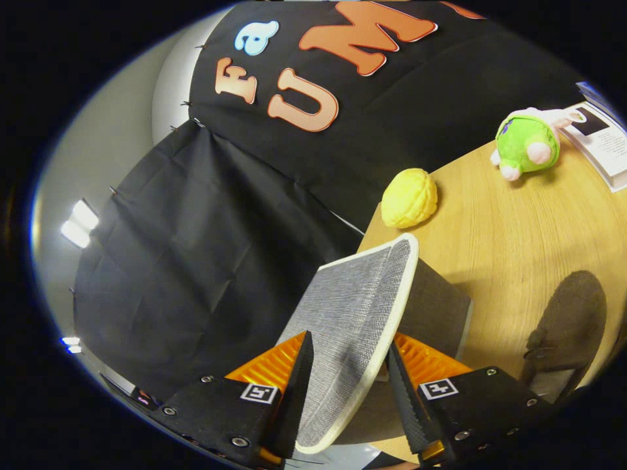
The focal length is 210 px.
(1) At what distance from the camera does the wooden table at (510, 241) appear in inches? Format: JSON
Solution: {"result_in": 8.4}
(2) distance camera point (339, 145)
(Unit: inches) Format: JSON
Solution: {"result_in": 30.6}
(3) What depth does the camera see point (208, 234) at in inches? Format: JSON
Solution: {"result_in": 38.2}
